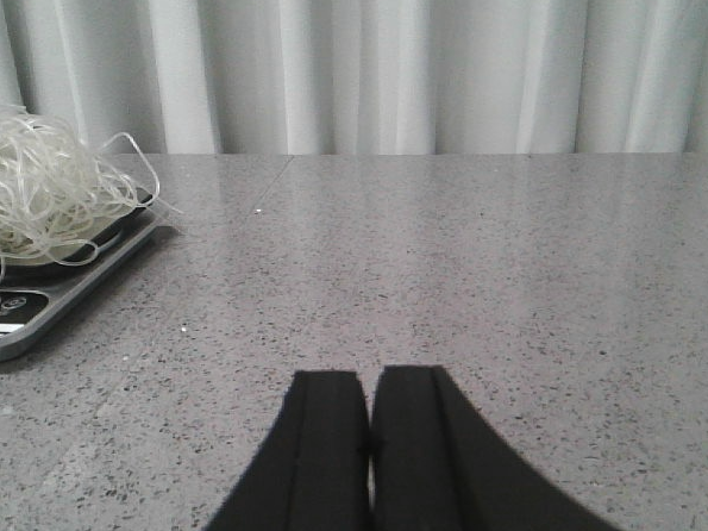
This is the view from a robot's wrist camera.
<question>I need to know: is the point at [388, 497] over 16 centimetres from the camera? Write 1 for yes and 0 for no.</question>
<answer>0</answer>
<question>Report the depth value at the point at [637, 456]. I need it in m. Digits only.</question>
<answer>0.238</answer>
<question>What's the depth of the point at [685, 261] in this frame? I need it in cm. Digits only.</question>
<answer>40.4</answer>
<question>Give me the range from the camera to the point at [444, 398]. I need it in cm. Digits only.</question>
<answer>9.6</answer>
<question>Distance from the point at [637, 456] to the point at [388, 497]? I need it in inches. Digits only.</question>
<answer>7.9</answer>
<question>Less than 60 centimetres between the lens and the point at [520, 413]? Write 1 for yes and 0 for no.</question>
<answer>1</answer>
